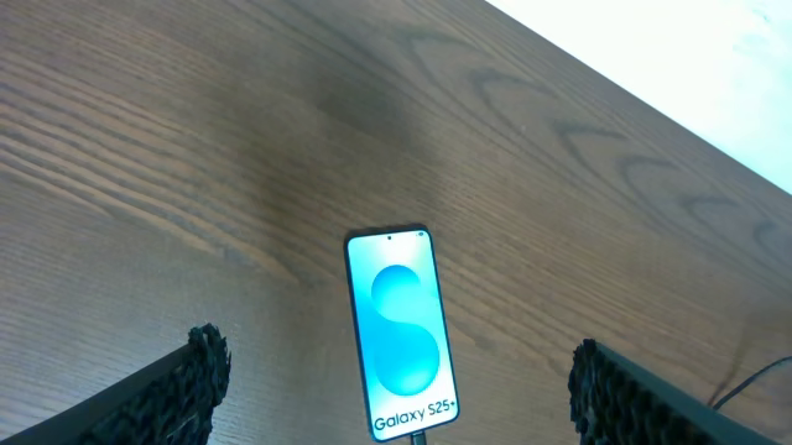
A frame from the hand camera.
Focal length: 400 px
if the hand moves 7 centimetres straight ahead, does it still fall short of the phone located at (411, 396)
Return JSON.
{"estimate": true}

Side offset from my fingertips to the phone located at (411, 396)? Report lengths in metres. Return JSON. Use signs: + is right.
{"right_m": 0.010}

